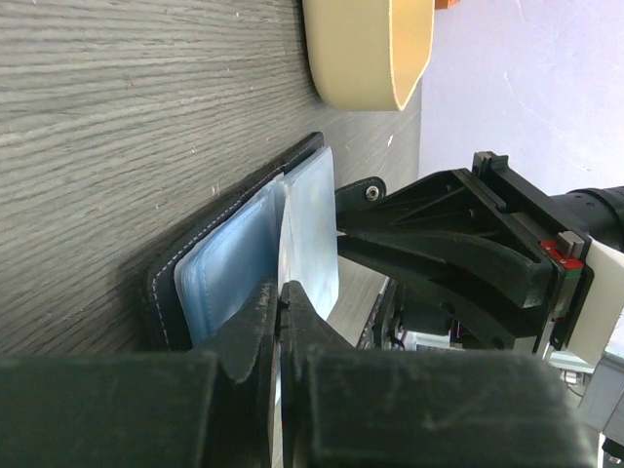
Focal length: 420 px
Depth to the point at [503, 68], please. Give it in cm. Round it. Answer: about 66 cm
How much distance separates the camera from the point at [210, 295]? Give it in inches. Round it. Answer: about 5 in
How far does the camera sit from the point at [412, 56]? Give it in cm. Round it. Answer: about 33 cm
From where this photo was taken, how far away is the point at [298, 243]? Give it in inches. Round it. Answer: about 7 in
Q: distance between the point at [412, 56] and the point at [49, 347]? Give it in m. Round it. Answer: about 0.32 m
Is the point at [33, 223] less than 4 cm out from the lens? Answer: no
